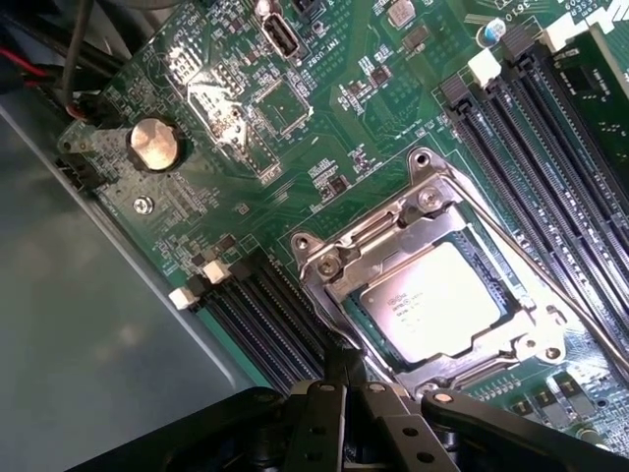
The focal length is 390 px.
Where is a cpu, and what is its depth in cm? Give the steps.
Location: (432, 298)
Endpoints: (387, 338), (477, 277)
Apparent size = sqrt((477 - 387)^2 + (338 - 277)^2) = 109 px
Real size ≈ 4.2 cm
Depth = focal length * real size / apparent size = 390 * 4.2 / 109 = 15.0 cm
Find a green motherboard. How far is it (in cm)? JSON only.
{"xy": [247, 109], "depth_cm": 14.5}
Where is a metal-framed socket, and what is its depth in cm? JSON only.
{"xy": [339, 258], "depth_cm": 15.2}
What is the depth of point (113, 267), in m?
0.163
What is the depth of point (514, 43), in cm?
10.8
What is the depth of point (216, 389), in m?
0.167
